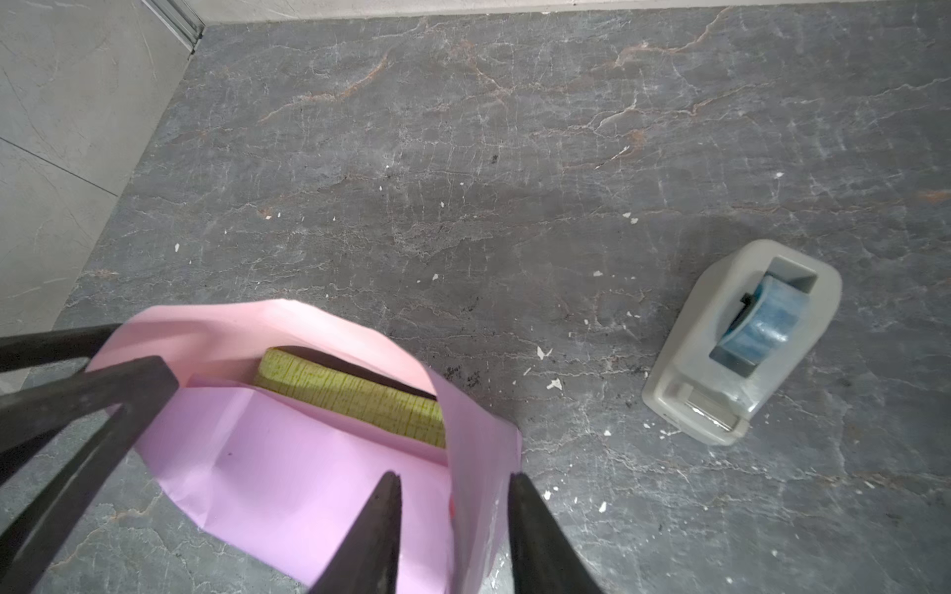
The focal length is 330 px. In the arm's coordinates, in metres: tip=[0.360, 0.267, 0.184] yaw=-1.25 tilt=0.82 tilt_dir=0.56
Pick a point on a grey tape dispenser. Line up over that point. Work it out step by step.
Grey tape dispenser: at (761, 306)
Going straight down, the gripper lands at: (451, 487)
Offset right in the image: about 0.148 m
Offset up in the image: about 0.071 m
Image right, in the arm's axes = (cos(yaw), sin(yaw)) = (cos(-1.25), sin(-1.25)) = (0.315, -0.949)
Image up, in the arm's axes = (-sin(yaw), cos(yaw)) = (0.949, 0.315)
Move = offset right * image right + offset up * image up = 0.148 * (0.315, -0.949) + 0.071 * (0.949, 0.315) = (0.114, -0.118) m
Goal = tip + move = (0.360, 0.267) + (0.114, -0.118) = (0.474, 0.149) m
Distance to move = sqrt(0.114^2 + (-0.118)^2) = 0.164 m
Lined up to begin with (within 0.02 m)? 0.164 >= 0.02, so no
